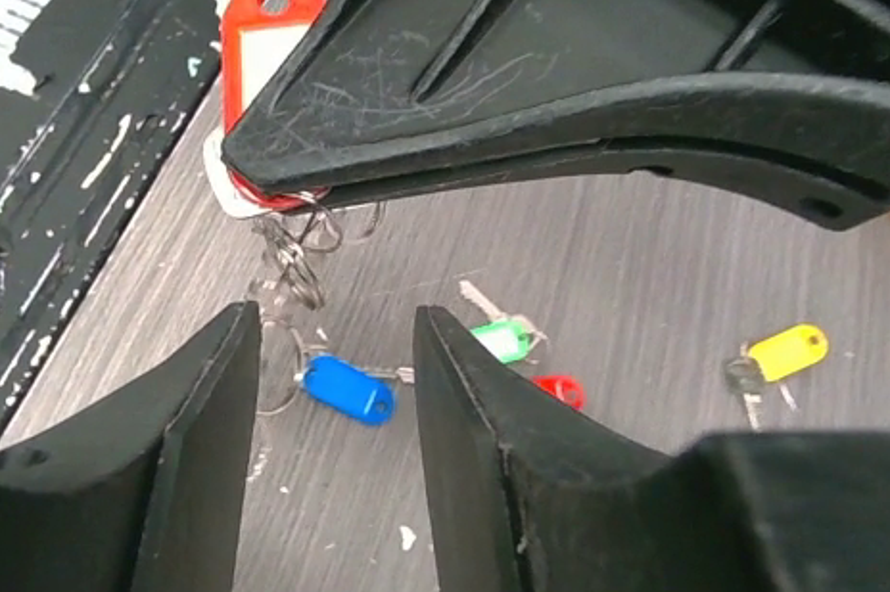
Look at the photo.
(1) Suppose a bug flipped the camera feed horizontally. Would the yellow key at (x=798, y=347) then show up to the left or right of the blue key at (x=332, y=384)?
Solution: Left.
(2) If a robot asked for the rightmost of the yellow key at (x=798, y=347) and the blue key at (x=332, y=384) picked the yellow key at (x=798, y=347), did it make a mistake?
Solution: No.
